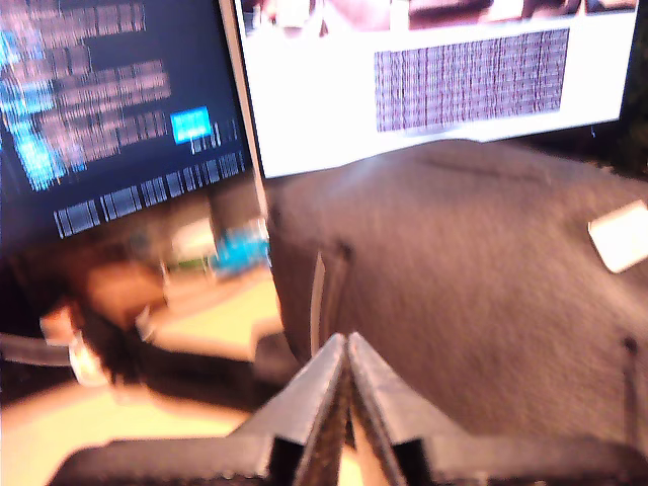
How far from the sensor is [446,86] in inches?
23.65

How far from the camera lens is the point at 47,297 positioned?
51.0cm

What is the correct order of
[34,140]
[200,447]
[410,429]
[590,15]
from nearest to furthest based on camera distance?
[200,447], [410,429], [34,140], [590,15]

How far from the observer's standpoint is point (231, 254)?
61.4cm

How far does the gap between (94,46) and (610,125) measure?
2.313ft

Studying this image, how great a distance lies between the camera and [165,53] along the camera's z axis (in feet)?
1.577

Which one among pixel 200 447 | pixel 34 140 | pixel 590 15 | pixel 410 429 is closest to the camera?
pixel 200 447

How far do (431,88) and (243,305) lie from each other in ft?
1.200

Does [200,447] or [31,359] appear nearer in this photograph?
[200,447]

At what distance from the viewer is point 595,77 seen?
64.5 cm

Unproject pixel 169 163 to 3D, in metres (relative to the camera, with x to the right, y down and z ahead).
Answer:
(-0.183, -0.096, 0.520)

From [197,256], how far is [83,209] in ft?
0.498

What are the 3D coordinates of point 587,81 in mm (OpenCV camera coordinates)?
(360, -234, 645)

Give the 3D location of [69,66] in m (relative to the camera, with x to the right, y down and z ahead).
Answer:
(-0.241, -0.168, 0.423)

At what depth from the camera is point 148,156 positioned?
1.642ft

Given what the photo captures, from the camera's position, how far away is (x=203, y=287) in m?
0.570

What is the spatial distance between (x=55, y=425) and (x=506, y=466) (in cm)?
46.1

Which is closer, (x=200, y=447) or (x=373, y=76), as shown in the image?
(x=200, y=447)

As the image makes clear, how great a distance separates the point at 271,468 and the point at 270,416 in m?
0.033

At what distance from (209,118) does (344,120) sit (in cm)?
17.0

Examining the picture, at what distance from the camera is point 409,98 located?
59.7 cm

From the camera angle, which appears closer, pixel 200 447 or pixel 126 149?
pixel 200 447

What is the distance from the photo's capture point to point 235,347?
47.2cm
